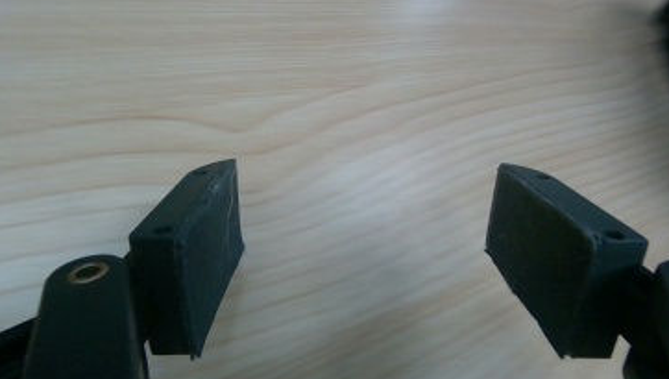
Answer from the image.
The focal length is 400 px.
| estimated depth of the surface at 230,95 | 14.4 cm |
| range to the surface at 231,195 | 8.8 cm |
| distance camera to the surface at 78,106 | 12.6 cm |
| point-to-point distance the surface at 466,300–the surface at 32,2 | 18.6 cm |
| distance camera to the surface at 32,2 | 14.6 cm |
| camera-to-surface at 176,145 distance | 12.7 cm |
